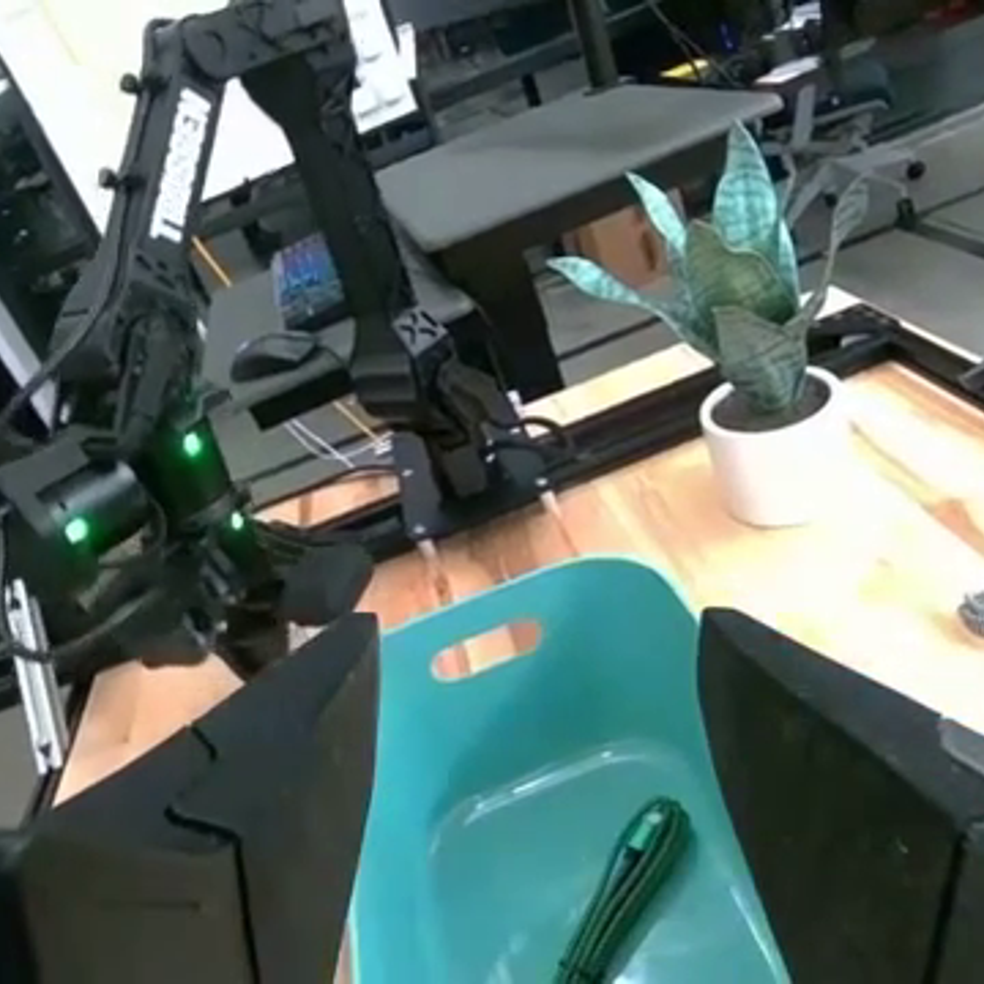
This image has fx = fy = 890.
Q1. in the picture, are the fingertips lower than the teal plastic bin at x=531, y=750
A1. no

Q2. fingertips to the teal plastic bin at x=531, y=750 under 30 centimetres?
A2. no

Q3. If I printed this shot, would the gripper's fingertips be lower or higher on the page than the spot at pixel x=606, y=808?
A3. higher

